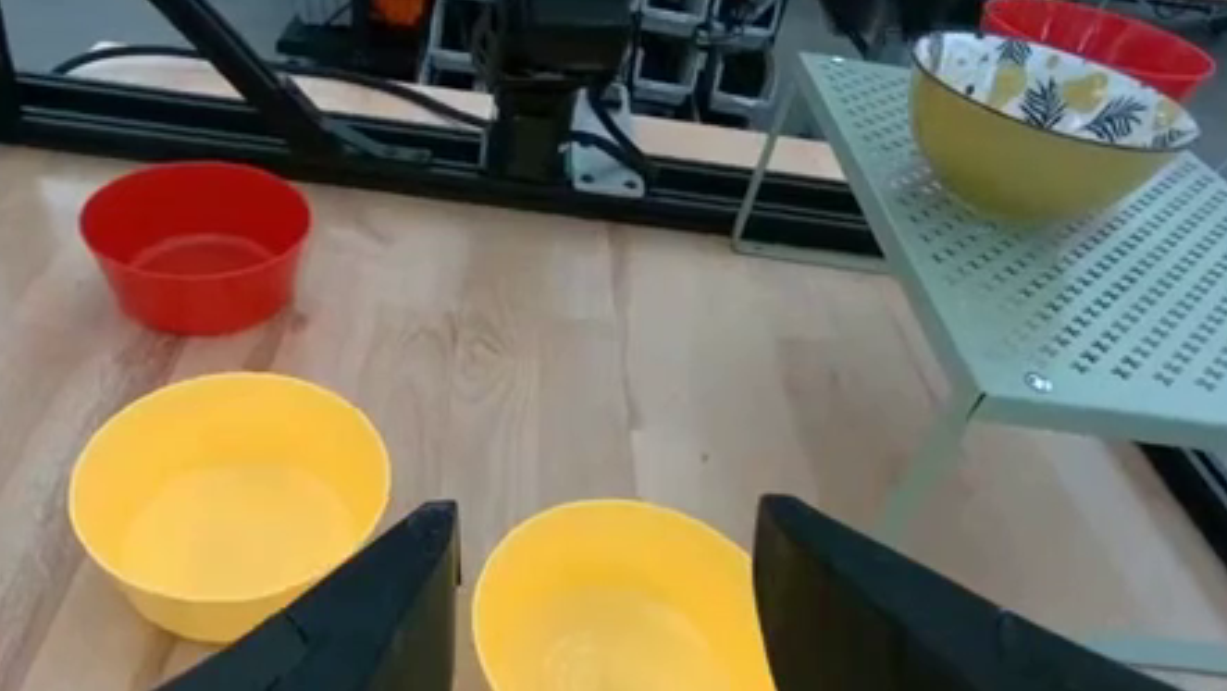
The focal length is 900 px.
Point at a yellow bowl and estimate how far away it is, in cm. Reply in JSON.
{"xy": [234, 473], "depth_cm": 40.1}
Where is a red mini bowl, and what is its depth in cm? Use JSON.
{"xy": [195, 226], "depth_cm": 52.6}
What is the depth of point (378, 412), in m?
0.450
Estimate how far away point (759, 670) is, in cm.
33.7
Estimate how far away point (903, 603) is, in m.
0.076
